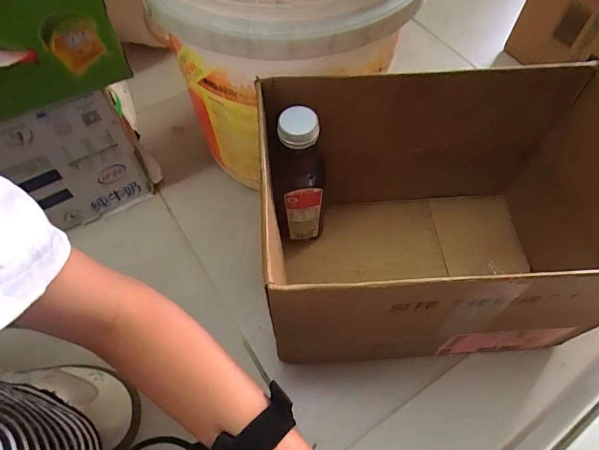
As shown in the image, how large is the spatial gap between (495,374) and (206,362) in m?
0.373

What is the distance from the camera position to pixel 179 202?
602mm

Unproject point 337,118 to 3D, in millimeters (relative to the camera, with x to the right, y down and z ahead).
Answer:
(43, -121, 457)

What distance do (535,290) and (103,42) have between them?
451 mm

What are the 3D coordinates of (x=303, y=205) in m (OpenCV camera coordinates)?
(0.005, -0.023, 0.471)

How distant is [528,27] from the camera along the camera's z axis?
0.716 meters

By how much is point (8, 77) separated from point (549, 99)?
541mm

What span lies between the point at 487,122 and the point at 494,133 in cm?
2.3

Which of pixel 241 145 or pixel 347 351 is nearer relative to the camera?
pixel 347 351

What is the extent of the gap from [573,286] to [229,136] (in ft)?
1.275

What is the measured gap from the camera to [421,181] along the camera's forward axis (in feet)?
1.820

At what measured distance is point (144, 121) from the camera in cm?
68.5

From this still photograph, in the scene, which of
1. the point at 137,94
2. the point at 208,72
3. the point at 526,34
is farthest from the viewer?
the point at 137,94

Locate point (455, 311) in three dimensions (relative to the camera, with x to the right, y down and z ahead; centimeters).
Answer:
(13.4, 7.4, 34.7)

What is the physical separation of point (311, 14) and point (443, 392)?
41.9 centimetres

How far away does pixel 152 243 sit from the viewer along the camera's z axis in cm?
55.8

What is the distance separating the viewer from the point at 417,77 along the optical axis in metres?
0.393

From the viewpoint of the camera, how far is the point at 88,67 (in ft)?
1.342

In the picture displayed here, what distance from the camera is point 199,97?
0.493 meters

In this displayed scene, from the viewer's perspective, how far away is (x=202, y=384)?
0.248m

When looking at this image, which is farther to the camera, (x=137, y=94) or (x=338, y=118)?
(x=137, y=94)

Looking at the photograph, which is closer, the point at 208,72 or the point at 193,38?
the point at 193,38

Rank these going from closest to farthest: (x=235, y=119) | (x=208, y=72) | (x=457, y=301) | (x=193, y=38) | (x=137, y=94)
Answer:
(x=457, y=301)
(x=193, y=38)
(x=208, y=72)
(x=235, y=119)
(x=137, y=94)
